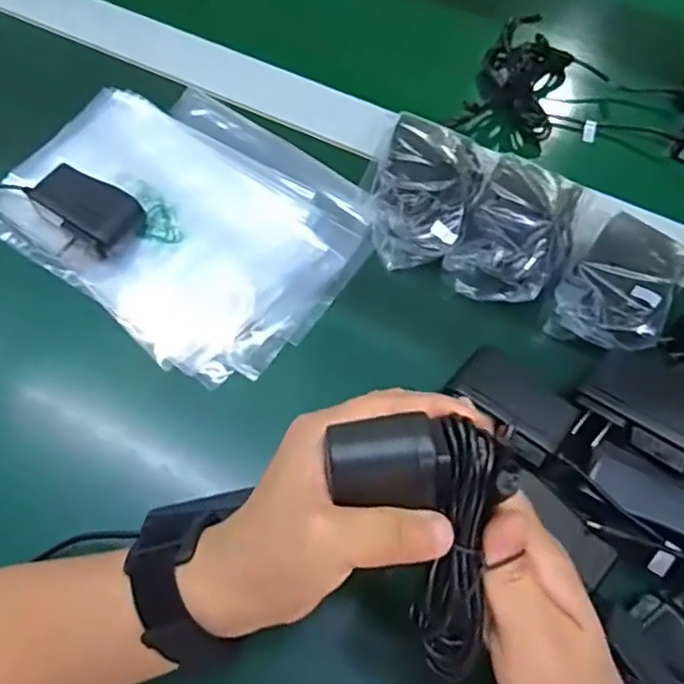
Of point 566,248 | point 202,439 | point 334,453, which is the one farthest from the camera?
point 566,248

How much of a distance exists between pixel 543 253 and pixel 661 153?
9.11 inches

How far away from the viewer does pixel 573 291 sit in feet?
1.397

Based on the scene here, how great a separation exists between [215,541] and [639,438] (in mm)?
244

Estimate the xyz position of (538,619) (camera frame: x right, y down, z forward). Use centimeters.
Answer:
(7.0, 9.9, 24.7)

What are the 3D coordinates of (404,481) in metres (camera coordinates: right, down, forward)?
(0.023, 0.051, 0.252)

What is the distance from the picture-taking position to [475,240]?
43.0cm

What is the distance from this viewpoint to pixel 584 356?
42.9 cm

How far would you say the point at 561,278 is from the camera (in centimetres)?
43.6

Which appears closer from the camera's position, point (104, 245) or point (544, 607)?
point (544, 607)

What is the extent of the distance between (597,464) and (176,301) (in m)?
0.280

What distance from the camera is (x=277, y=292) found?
44.0cm

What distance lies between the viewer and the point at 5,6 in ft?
1.756

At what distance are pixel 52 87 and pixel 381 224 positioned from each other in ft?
1.182

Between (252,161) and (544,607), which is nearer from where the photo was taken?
(544,607)

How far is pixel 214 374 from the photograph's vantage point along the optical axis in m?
0.414

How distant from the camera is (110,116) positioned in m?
0.479

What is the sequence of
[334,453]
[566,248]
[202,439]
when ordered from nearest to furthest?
[334,453] → [202,439] → [566,248]

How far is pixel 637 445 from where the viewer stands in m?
0.379

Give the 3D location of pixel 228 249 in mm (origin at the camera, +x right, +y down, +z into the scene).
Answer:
(-82, -67, 449)

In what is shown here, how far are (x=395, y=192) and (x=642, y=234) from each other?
6.86 inches

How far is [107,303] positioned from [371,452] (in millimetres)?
254

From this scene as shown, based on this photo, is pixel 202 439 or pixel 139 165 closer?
pixel 202 439
